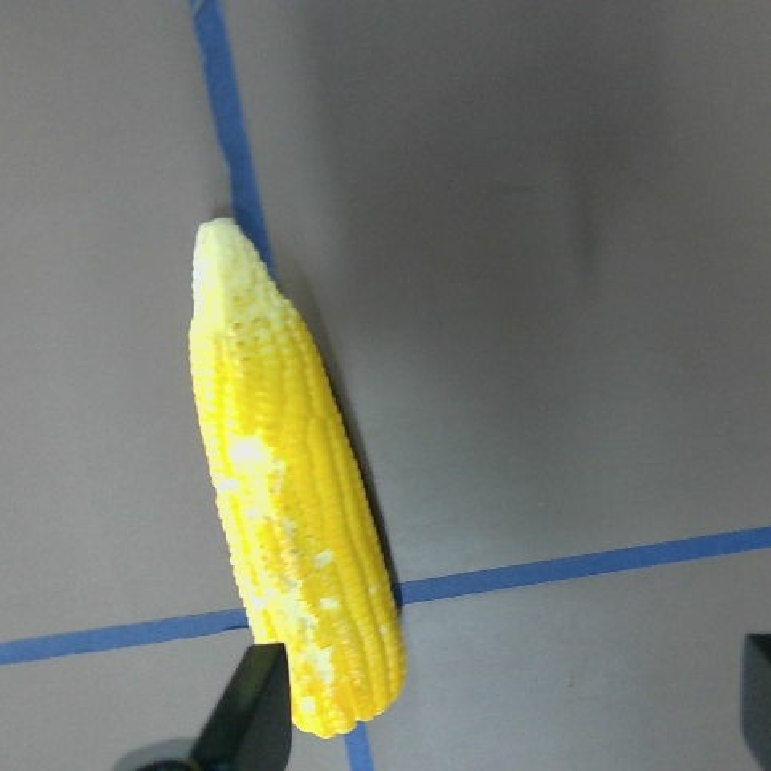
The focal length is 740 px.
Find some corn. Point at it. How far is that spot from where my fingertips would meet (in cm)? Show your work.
Where the fingertips would meet: at (510, 655), depth ≈ 16.0 cm
Corn: at (307, 558), depth ≈ 24.9 cm
Ahead = object depth − fingertip depth = 24.9 − 16.0 = 8.9 cm
Right of the fingertips ≈ -6.1 cm
Down from the fingertips ≈ -0.1 cm
Straight-line distance = √(ahead² + right² + down²) = √(8.9² + (-6.1)² + (-0.1)²) = 10.8 cm
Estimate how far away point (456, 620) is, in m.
0.31
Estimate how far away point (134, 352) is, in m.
0.27
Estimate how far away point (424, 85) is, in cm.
25.9
